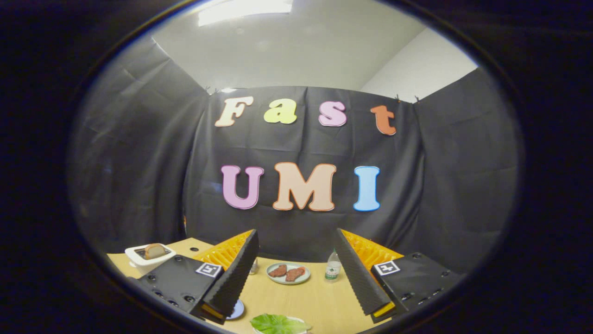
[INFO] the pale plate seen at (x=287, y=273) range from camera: 54.8 cm
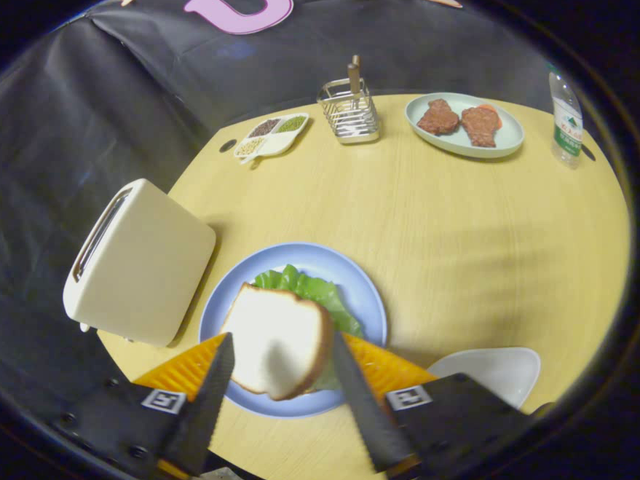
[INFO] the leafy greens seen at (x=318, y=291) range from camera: 23.0 cm
